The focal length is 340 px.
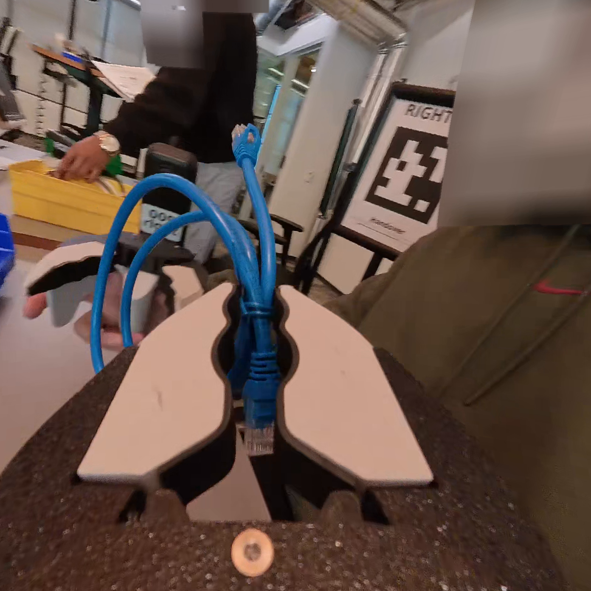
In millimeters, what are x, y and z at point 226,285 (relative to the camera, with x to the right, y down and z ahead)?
(-26, -3, 122)

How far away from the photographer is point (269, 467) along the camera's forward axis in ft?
1.24

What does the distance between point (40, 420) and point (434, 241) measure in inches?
18.02

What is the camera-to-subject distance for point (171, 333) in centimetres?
9.5

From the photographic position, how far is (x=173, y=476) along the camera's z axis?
60 mm

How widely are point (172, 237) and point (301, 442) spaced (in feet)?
0.98

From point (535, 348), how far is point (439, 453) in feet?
0.90

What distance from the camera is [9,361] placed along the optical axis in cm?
33.9

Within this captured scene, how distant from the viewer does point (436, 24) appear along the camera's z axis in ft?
11.32

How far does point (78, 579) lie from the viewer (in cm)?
4.0

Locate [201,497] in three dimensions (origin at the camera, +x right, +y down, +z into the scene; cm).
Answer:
(-8.6, 18.5, 28.9)

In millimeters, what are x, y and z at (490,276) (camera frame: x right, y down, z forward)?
(174, -14, 341)

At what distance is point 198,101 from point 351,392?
1.07 meters

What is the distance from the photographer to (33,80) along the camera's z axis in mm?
4579

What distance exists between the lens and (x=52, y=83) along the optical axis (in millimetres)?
3989

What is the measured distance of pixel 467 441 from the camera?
0.07 meters

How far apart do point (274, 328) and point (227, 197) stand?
113.7 cm

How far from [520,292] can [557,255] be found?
0.04 m
